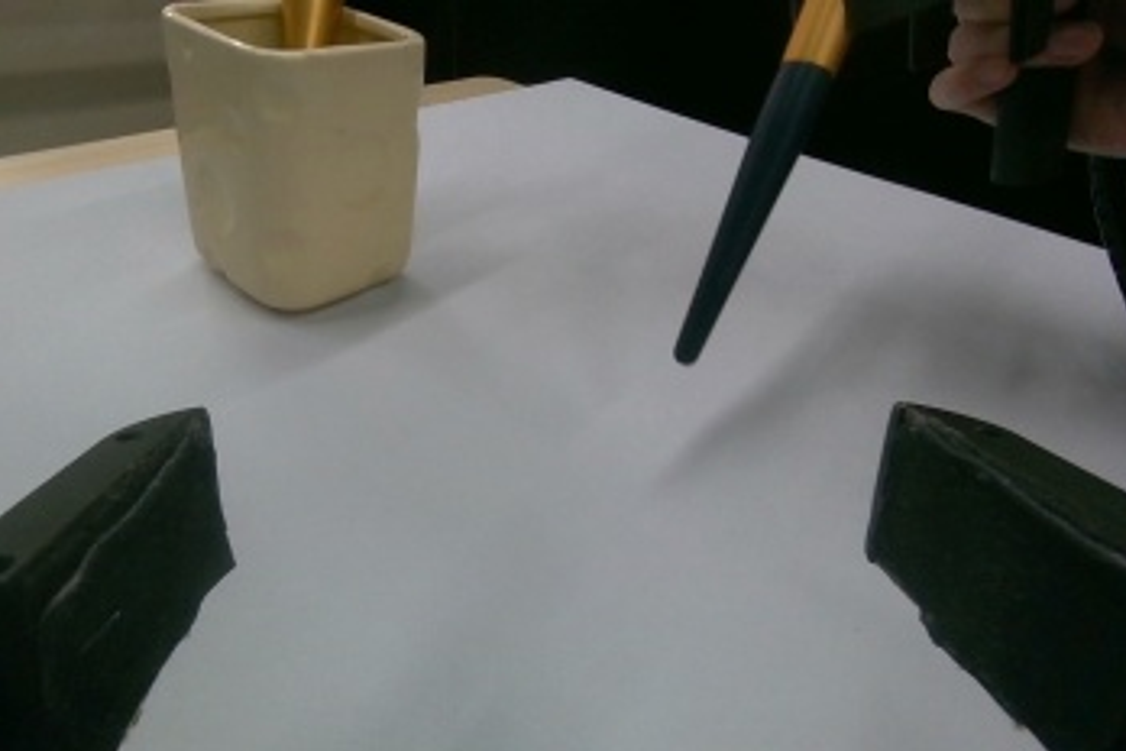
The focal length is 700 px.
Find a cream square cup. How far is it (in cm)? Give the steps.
Location: (296, 121)
Edges: (292, 50), (292, 309)
Apparent size = 309 − 50 = 259 px
Physical size ≈ 10.1 cm
Distance = focal length × physical size / apparent size = 700 × 10.1 / 259 = 27.3 cm
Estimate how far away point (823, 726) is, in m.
0.18
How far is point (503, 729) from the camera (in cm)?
17.3
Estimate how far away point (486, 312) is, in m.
0.33
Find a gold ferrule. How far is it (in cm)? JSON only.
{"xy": [820, 40], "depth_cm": 20.9}
